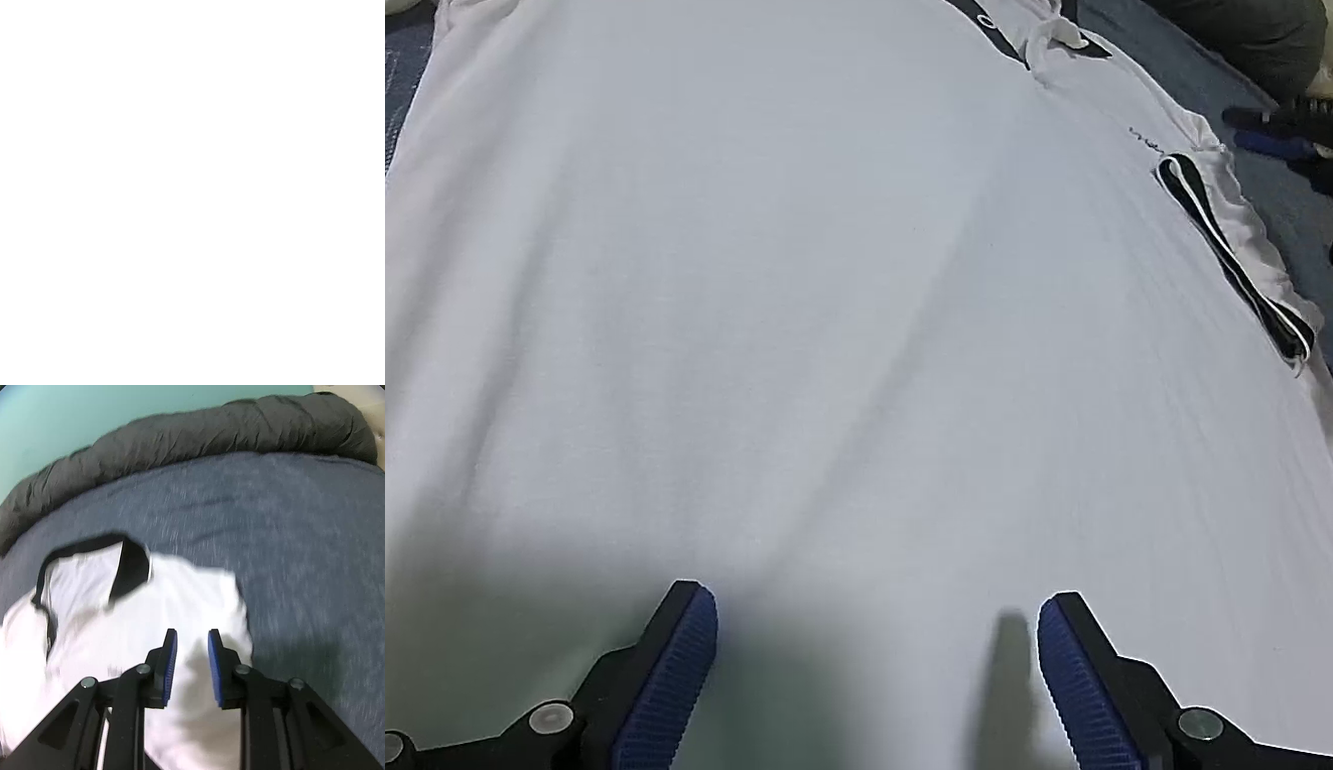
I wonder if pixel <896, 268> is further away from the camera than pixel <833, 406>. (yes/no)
Yes.

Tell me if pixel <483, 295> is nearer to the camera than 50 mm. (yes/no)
No.

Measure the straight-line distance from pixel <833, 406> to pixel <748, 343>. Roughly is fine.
Approximately 21 mm.

